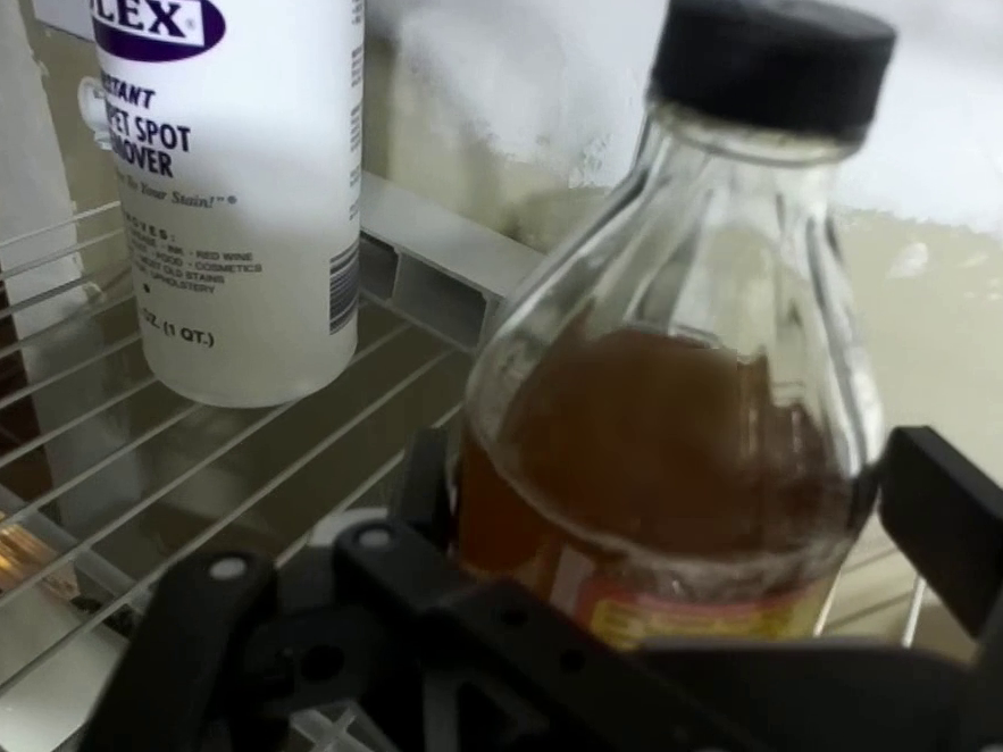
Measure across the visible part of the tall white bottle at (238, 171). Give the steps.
True size ≈ 7.4 cm
Edges: (117, 171), (360, 171)
Size in pixels = 360 - 117 = 243 px
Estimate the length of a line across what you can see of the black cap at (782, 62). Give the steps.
True size ≈ 3.0 cm
Edges: (662, 33), (879, 86)
Size in pixels = sqrt((879 - 662)^2 + (86 - 33)^2) = 223 px
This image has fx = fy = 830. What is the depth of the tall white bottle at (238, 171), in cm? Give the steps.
Depth = focal length * true size / size in pixels = 830 * 7.4 / 243 = 25.3 cm
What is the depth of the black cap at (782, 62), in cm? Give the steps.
Depth = focal length * true size / size in pixels = 830 * 3.0 / 223 = 11.2 cm
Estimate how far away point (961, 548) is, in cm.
13.1
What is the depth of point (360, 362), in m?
0.339
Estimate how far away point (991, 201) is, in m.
0.319
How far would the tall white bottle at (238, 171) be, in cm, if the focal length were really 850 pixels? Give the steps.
Depth = focal length * true size / size in pixels = 850 * 7.4 / 243 = 25.9 cm
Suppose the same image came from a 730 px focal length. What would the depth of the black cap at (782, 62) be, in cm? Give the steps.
Depth = focal length * true size / size in pixels = 730 * 3.0 / 223 = 9.8 cm
